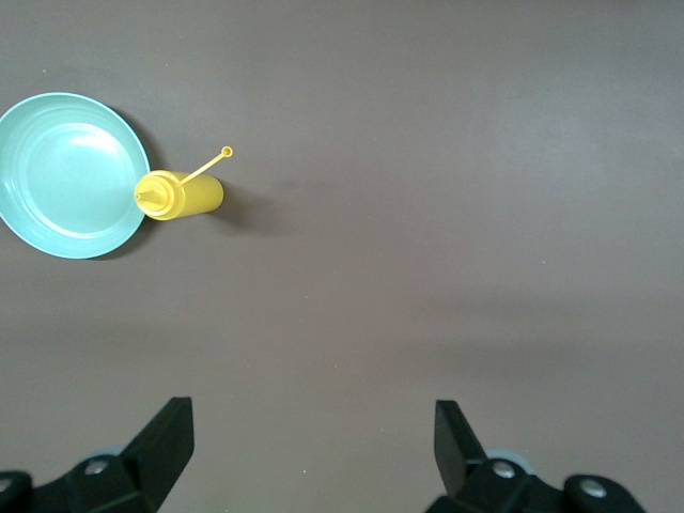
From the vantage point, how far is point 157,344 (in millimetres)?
563

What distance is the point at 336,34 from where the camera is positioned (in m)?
0.50

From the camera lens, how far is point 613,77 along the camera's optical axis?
514 mm

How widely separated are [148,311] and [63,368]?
0.15 metres

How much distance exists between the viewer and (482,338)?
569 mm

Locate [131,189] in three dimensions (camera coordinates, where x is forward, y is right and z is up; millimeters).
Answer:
(520, -270, 87)

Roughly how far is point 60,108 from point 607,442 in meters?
0.86

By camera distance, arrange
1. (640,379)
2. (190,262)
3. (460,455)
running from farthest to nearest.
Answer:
(640,379)
(190,262)
(460,455)

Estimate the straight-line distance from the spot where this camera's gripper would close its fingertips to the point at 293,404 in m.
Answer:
0.45

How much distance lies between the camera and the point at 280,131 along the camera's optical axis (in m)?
0.52

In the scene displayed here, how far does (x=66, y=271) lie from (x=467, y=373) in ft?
1.84

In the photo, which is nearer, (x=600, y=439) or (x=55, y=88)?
(x=55, y=88)

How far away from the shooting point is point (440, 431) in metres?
0.14

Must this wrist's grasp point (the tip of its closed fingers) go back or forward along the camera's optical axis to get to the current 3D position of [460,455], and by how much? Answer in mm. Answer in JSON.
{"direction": "back", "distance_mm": 49}

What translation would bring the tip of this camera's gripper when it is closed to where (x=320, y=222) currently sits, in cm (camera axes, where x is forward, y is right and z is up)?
(37.3, -2.1, 10.6)

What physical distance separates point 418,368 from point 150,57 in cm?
53.0

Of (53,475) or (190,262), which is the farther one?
(53,475)

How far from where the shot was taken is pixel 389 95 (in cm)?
51.3

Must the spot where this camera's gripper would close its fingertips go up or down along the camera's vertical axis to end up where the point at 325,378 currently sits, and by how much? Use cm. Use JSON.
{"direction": "down", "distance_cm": 10.8}

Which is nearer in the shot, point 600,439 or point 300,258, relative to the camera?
point 300,258

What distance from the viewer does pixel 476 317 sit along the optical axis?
56.4cm

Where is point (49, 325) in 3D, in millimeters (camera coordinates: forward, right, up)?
(556, -401, -91)

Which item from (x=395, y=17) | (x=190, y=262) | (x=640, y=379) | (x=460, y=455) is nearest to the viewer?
(x=460, y=455)

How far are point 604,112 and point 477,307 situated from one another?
29.6 cm

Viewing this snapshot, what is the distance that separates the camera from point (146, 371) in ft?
1.87

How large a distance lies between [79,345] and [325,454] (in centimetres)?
37.5

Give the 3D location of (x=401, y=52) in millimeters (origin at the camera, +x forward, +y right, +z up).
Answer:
(505, 69, 252)
